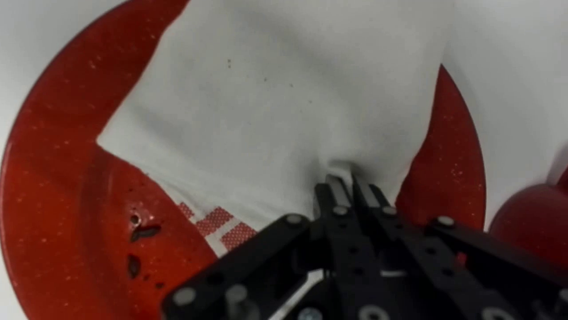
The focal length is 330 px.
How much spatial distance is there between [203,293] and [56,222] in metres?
0.123

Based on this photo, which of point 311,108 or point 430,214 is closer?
point 311,108

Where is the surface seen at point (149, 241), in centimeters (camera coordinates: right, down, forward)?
(-7.9, 4.7, 19.0)

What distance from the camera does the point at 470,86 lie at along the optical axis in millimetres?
208

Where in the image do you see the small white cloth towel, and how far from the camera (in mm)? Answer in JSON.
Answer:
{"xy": [266, 111], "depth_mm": 172}

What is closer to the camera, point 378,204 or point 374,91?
point 378,204

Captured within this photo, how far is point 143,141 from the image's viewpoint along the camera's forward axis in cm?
16.5

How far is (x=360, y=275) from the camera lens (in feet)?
0.288

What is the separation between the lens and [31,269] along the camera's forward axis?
0.161m

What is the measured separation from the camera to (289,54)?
166 mm

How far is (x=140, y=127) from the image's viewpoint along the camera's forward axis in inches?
6.42

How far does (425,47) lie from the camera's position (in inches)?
6.41

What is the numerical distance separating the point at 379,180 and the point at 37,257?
0.176 m

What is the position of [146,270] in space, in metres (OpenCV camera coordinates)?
(-0.082, 0.065, 0.192)

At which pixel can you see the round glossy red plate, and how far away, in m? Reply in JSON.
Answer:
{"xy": [49, 178], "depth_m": 0.159}

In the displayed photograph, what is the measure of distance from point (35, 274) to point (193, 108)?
0.371 feet

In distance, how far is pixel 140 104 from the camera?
162 millimetres

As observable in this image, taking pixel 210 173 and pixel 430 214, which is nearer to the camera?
pixel 210 173

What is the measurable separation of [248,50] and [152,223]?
112mm
